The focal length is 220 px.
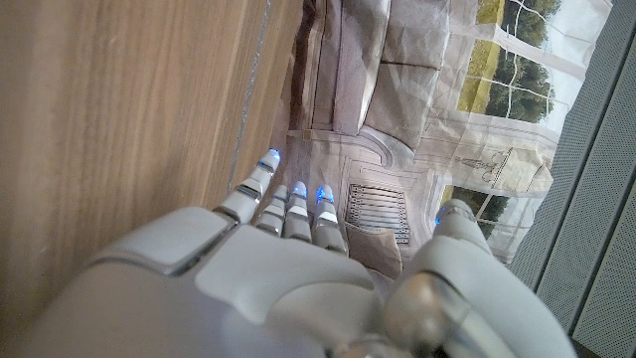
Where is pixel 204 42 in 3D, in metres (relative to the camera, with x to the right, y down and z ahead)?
(-0.101, -0.115, 0.191)

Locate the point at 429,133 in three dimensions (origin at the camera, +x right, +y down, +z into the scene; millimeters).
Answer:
(286, -130, 589)

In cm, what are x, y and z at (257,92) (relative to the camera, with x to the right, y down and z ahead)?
(-11.0, -14.9, 38.2)

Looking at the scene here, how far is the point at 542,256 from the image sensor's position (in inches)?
48.13

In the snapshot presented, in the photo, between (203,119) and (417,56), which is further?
(417,56)

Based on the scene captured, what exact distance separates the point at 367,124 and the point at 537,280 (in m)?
1.405

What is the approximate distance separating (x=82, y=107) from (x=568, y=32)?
1.017 metres

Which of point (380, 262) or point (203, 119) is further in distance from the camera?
point (380, 262)

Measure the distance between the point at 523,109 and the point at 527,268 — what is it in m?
1.103

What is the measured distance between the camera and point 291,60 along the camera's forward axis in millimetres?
572

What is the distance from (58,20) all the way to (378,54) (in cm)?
59.6

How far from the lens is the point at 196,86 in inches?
7.76

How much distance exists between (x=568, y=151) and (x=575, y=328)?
2.604ft

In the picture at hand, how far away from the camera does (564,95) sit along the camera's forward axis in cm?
60.0

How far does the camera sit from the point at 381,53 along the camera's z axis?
567 millimetres

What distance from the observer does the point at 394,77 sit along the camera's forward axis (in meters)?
0.573

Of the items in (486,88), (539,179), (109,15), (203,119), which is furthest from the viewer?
(539,179)

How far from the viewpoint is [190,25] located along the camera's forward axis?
0.169 metres

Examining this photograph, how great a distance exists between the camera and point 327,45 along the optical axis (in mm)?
548

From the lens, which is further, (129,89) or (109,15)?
(129,89)

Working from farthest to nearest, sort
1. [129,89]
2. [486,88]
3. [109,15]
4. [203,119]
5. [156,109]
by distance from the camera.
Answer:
[486,88] > [203,119] > [156,109] > [129,89] > [109,15]

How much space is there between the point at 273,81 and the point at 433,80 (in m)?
0.392

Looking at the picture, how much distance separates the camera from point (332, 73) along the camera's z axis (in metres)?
0.548
